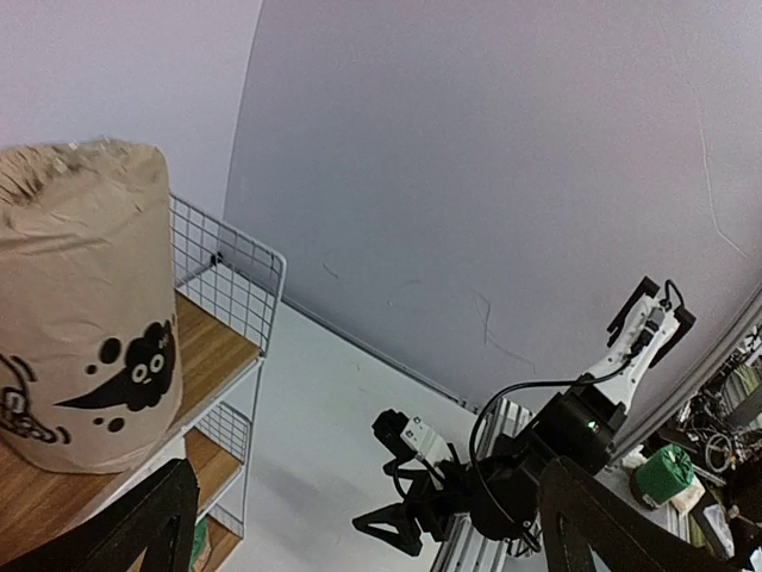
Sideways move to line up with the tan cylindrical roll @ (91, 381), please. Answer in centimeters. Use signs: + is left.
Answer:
9.9
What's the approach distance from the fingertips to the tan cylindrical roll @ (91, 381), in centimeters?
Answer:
2.9
